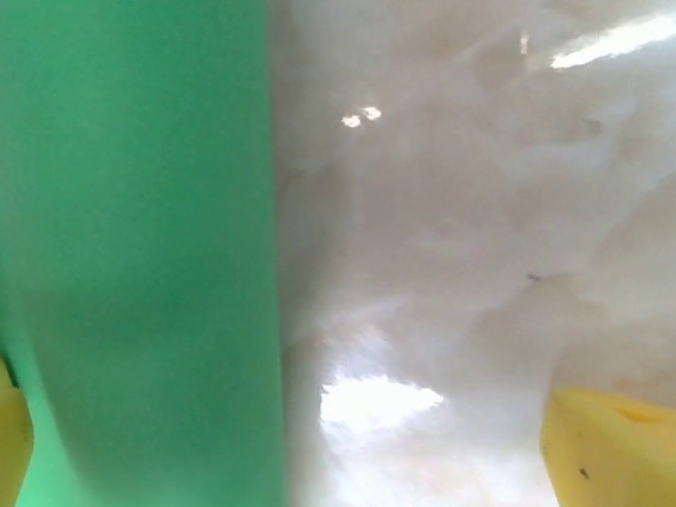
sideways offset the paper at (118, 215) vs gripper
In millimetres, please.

26 millimetres to the left.

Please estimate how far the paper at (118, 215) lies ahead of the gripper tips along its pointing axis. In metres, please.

0.005 metres.

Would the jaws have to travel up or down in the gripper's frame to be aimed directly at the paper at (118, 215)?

Up.

